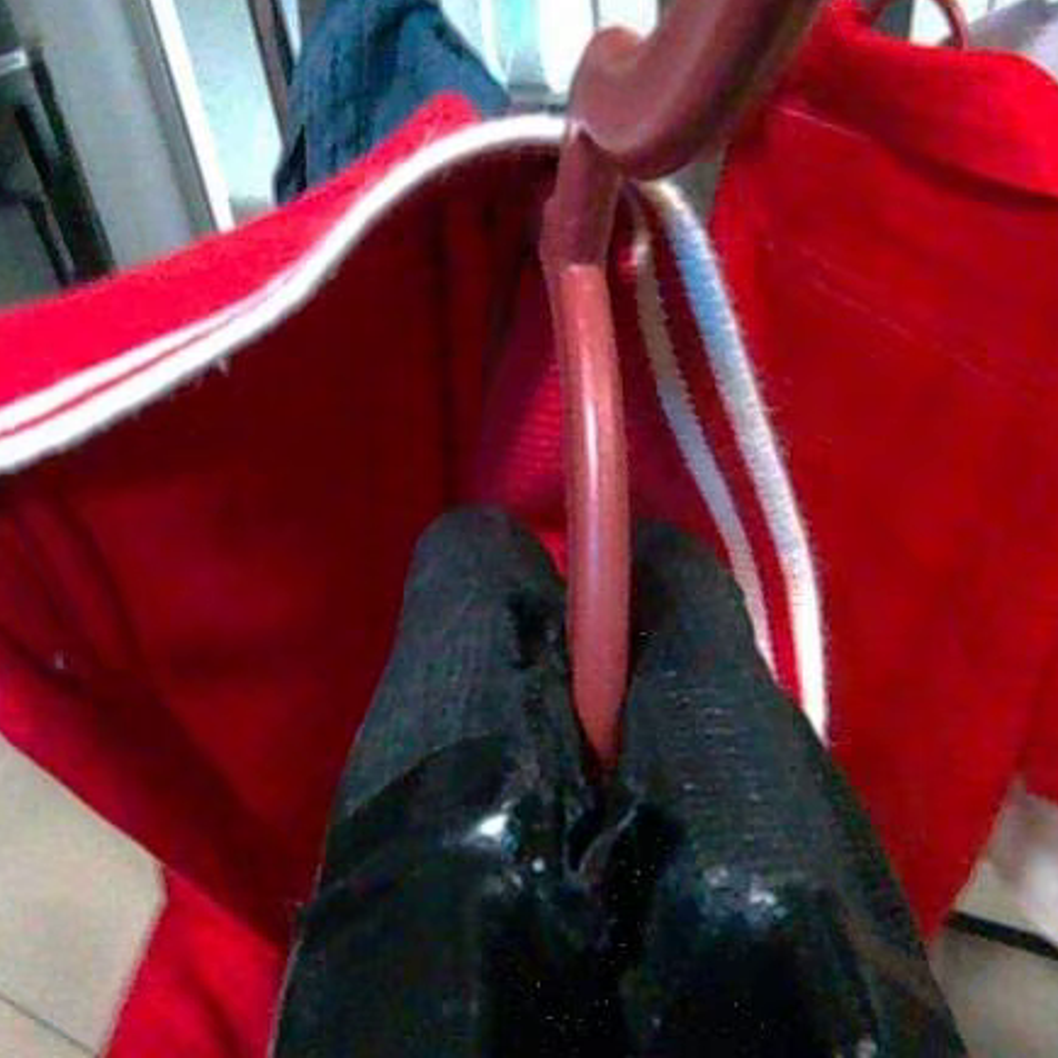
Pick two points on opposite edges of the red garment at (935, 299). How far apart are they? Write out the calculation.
Real size ≈ 40.3 cm
Edge pixels: (873, 30), (1050, 795)
Size in pixels = √((1050 − 873)² + (795 − 30)²) = 785 px
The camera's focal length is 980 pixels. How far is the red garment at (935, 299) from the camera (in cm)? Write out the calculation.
Depth = focal length × real size ÷ size in pixels = 980 × 40.3 ÷ 785 = 50.3 cm
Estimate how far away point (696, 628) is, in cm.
6.9
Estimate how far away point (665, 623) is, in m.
0.071
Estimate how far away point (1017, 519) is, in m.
0.476
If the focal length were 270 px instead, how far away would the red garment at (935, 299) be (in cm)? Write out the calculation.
Depth = focal length × real size ÷ size in pixels = 270 × 40.3 ÷ 785 = 13.9 cm
